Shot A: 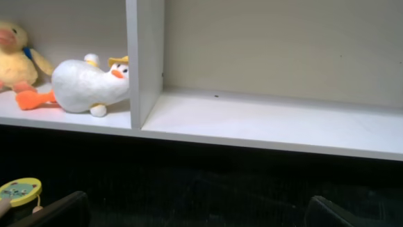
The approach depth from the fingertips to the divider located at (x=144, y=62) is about 23.6 cm.
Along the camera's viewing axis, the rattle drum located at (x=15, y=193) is 29.4 cm out.
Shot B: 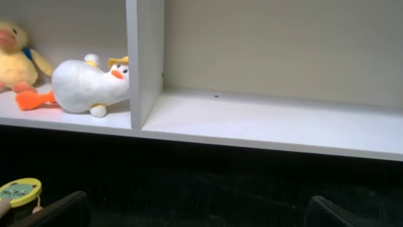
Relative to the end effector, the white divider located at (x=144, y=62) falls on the left.
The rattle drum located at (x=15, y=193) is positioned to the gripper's left.
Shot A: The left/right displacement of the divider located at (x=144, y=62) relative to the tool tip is 7.7 cm left.
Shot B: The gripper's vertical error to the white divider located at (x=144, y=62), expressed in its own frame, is 0.5 cm up.
